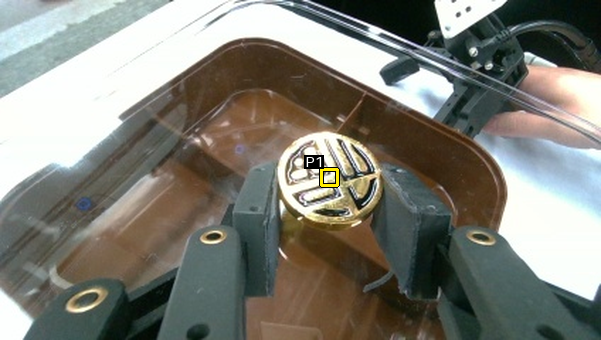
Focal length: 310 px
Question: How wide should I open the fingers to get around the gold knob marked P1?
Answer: 3.4 cm.

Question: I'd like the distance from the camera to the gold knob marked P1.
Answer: 9.6 cm.

